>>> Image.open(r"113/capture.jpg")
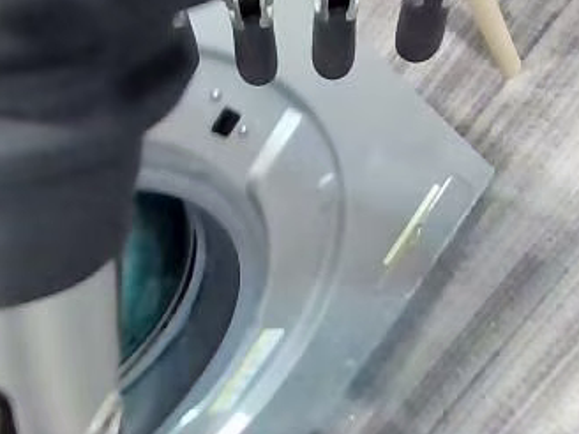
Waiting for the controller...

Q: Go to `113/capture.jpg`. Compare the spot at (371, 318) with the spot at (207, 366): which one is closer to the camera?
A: The spot at (207, 366)
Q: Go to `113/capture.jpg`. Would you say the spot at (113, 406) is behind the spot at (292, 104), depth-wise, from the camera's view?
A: Nope
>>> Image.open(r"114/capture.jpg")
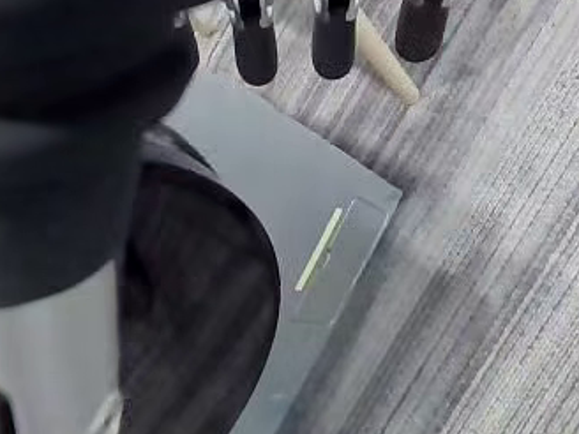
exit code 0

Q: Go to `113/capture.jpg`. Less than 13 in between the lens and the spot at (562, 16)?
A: Nope
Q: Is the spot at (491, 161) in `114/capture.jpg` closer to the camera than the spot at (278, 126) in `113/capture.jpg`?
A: Nope
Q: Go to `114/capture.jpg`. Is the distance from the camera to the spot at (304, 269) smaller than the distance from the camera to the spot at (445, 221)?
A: Yep
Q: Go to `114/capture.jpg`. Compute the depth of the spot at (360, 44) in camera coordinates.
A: 23.5 in
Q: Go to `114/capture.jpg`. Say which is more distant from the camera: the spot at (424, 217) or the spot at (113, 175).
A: The spot at (424, 217)
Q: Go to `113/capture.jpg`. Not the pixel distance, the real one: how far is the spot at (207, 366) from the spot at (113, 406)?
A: 14.2 in
